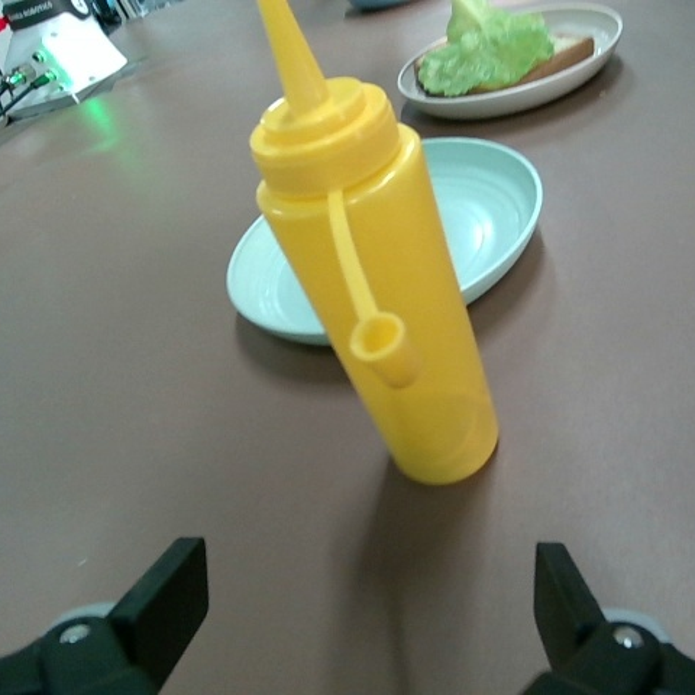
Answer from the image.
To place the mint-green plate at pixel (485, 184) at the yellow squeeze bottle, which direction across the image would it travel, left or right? left
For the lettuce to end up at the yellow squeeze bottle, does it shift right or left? left
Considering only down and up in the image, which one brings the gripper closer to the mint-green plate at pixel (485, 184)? up
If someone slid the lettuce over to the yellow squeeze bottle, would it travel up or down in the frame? down
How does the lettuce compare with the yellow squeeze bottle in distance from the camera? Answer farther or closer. farther
